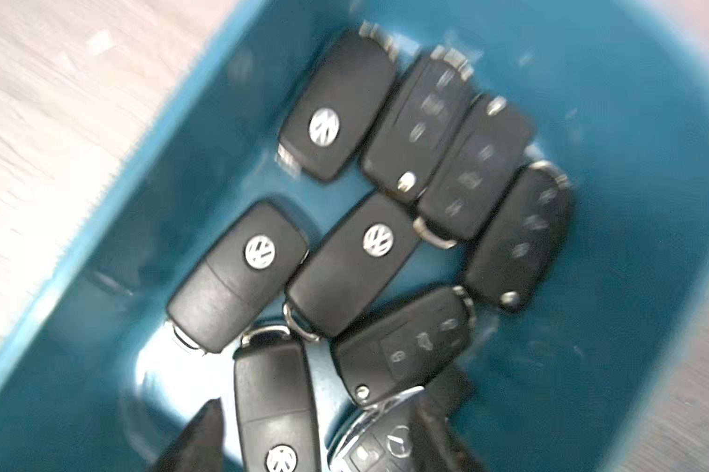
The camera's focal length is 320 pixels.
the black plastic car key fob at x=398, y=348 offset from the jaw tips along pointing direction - 1.4 inches
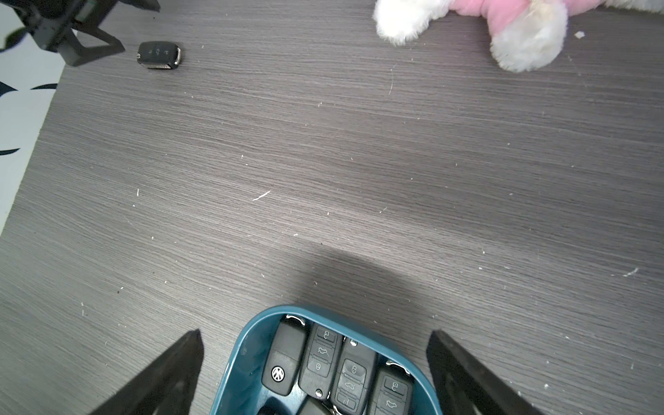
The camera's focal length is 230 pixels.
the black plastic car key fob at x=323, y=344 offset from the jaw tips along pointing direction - 3.0 inches
